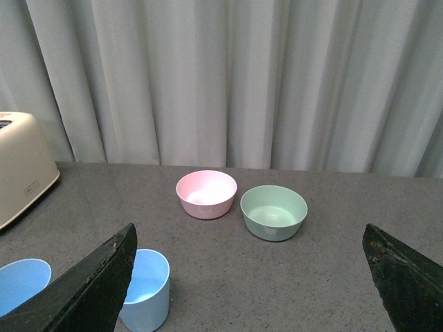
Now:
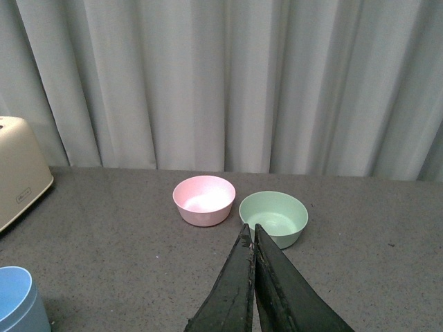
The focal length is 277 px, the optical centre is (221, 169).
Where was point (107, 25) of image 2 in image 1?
[113, 23]
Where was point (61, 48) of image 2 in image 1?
[68, 45]
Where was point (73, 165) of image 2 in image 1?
[78, 161]
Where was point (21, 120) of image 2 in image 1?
[30, 116]
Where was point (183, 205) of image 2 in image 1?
[186, 199]
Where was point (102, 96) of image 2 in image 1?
[108, 93]
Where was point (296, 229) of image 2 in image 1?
[295, 221]
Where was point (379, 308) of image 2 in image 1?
[375, 296]
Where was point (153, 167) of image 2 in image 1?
[156, 163]
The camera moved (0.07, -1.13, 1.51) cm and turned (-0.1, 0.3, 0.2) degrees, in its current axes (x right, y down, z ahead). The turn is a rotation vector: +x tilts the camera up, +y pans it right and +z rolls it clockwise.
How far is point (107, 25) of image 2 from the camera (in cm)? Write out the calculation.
In image 1: (113, 23)
Lens distortion: small
Without the rotation = (113, 23) rotated by (0.1, -0.3, -0.2) degrees = (111, 22)
Shift in x = 111 - 107 = 4 px, too small to triangulate
Depth by eye ≈ 51.4 cm
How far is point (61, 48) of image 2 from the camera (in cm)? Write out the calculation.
In image 1: (68, 45)
Lens distortion: small
Without the rotation = (68, 45) rotated by (0.1, -0.3, -0.2) degrees = (66, 45)
Shift in x = 66 - 61 = 5 px, too small to triangulate
Depth by eye ≈ 54.1 cm
